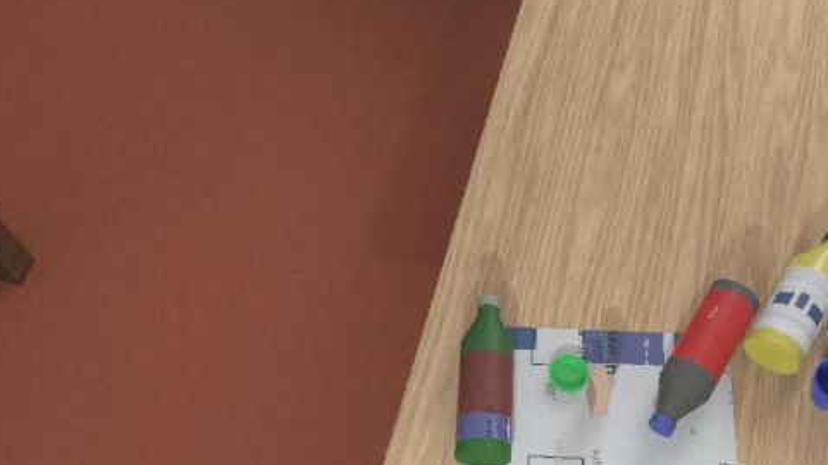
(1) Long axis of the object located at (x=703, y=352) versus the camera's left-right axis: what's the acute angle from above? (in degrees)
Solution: 56°
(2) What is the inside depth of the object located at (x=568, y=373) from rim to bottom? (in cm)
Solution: 0.9 cm
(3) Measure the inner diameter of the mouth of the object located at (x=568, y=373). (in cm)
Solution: 4.2 cm
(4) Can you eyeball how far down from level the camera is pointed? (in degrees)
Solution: 58°
